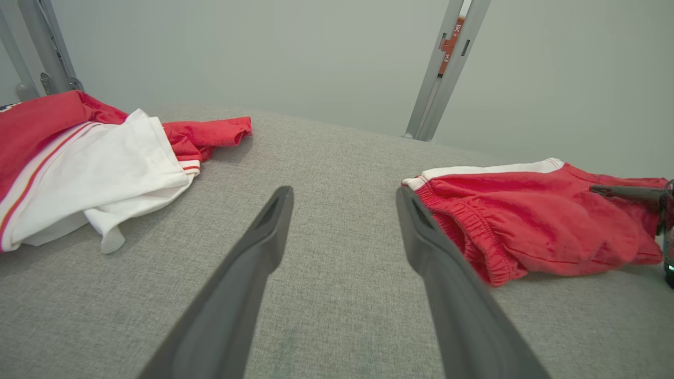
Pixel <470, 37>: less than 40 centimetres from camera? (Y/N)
N
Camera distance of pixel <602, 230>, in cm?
21.0 centimetres, roughly.
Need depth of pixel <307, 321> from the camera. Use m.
Estimated at 0.169 metres.
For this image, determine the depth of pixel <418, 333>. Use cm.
Roughly 17.2 centimetres from the viewpoint.
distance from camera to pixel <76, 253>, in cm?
Pixel <76, 253> sits about 18.1 centimetres away.
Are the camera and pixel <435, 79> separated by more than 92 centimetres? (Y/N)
N
